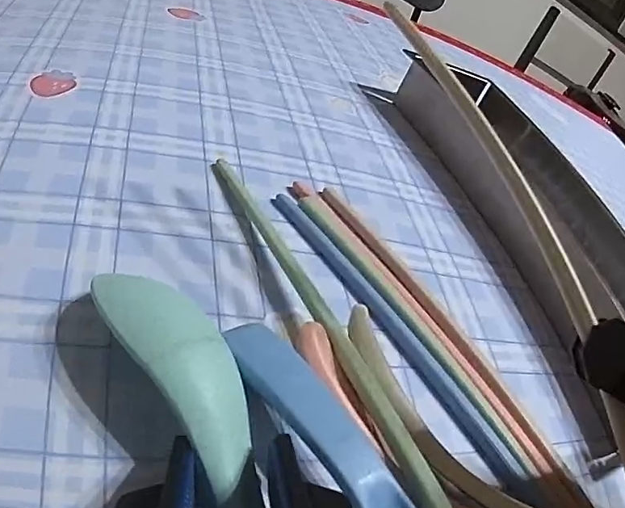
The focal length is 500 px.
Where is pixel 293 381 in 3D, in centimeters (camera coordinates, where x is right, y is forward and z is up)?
(-0.5, 12.9, -3.3)

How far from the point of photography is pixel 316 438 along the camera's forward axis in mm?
120

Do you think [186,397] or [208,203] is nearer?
[186,397]

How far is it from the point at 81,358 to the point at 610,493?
0.740ft

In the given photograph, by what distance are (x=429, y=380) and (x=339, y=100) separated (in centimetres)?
20.5

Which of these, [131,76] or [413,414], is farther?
[131,76]

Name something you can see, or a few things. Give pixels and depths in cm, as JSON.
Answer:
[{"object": "mint-green spoon", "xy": [166, 339], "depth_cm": 12.1}, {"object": "blue spoon", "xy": [294, 396], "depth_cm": 12.6}]

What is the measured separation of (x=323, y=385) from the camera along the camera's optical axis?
0.13 metres

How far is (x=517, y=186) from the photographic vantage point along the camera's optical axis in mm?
136

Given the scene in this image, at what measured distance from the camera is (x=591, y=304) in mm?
216

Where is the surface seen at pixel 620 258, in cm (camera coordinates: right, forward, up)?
(20.2, 28.0, 0.5)

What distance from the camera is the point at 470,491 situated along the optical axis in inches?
5.32

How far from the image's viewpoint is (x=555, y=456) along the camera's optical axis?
6.68 inches

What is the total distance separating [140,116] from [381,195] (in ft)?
0.41

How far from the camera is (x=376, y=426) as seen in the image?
0.14 meters

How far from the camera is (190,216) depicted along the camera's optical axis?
0.19 metres

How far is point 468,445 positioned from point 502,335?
0.223 ft

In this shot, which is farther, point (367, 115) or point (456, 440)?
point (367, 115)
